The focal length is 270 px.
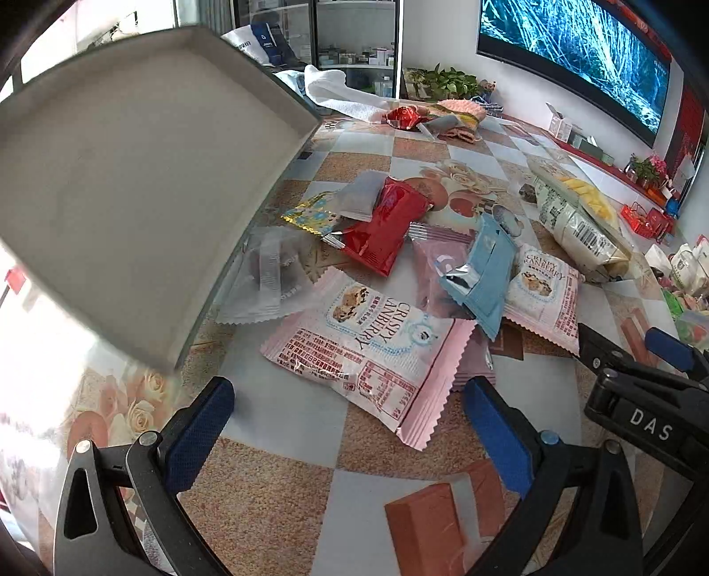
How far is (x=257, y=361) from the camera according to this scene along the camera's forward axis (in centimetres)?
12.0

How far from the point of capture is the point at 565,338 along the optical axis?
0.11 meters

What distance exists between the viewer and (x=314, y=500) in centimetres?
8.6

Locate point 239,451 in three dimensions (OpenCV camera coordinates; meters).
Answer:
(-0.046, 0.063, 0.096)

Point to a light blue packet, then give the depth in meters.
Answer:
[483,275], 0.125 meters

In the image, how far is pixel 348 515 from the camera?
0.272ft

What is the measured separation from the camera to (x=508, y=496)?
8.2 centimetres

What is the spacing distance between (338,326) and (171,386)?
8.9 centimetres

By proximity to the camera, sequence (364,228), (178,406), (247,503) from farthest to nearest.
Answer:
1. (364,228)
2. (178,406)
3. (247,503)

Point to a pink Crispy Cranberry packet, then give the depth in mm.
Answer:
[368,350], 103 mm

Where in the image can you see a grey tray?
[120,177]

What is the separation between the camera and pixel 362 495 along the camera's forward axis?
0.09 meters

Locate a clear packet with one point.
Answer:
[270,275]

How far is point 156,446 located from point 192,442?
1.4 centimetres

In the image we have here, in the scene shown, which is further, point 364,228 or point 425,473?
point 364,228

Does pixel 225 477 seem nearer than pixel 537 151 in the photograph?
Yes

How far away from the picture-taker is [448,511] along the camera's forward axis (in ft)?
0.27

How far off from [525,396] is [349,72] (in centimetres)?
171.3

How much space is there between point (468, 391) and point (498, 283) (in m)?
0.06

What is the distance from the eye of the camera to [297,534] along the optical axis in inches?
3.03

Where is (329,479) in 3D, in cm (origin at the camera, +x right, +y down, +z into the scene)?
(-0.7, 7.0, 9.2)

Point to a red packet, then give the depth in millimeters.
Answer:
(381, 231), 153 millimeters
